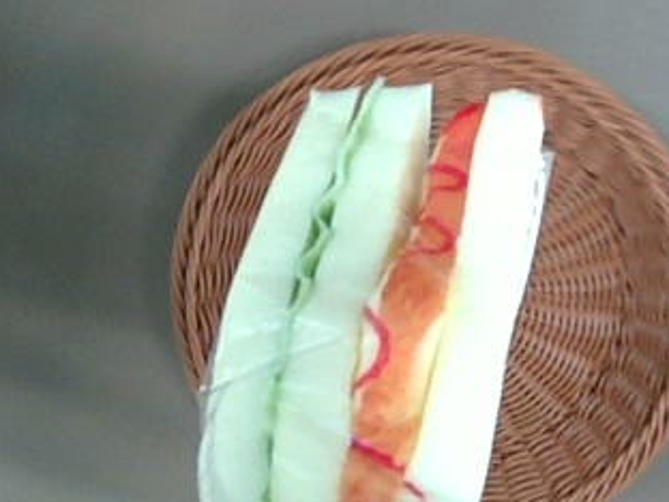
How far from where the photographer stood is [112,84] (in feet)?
1.659

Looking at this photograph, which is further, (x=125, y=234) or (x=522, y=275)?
(x=125, y=234)

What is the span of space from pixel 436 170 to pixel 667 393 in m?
0.326

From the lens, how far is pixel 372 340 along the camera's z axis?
0.139 m

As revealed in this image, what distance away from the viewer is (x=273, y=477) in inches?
5.10

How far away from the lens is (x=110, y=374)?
0.556m

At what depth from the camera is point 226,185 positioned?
1.519 feet

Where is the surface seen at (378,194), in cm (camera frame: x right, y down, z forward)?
(0.9, -1.1, 16.0)

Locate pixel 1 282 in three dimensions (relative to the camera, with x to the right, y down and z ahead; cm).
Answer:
(-20.7, 2.0, 55.3)

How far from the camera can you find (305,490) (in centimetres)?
12.7

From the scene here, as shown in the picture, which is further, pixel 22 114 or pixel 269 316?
pixel 22 114

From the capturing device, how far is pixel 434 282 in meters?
0.145

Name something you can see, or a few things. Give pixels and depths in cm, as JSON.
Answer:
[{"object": "wrapped sandwich", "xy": [376, 348], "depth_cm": 13.8}, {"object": "basket", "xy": [612, 282], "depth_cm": 46.4}]

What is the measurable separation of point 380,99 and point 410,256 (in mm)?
42

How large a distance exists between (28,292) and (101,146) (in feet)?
0.356

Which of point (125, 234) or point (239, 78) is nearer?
point (239, 78)

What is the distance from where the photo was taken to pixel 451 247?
15.0 cm

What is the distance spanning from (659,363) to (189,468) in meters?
0.310
